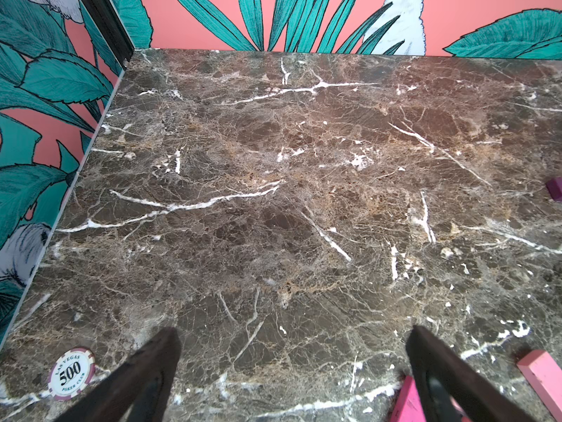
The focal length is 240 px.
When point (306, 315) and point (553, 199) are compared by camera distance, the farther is point (553, 199).
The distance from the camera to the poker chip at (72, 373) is 24 centimeters.
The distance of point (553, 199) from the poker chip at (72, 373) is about 62 centimeters.
